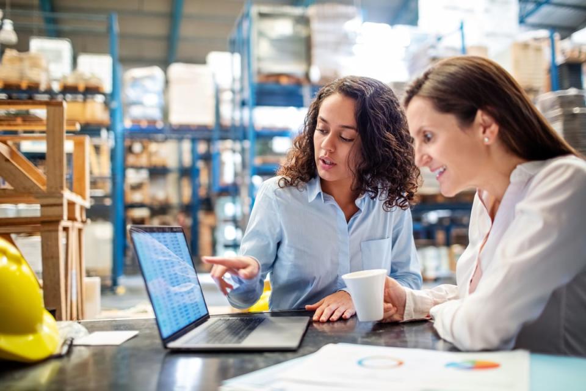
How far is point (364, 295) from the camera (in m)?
1.274
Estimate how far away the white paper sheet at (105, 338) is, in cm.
127.0
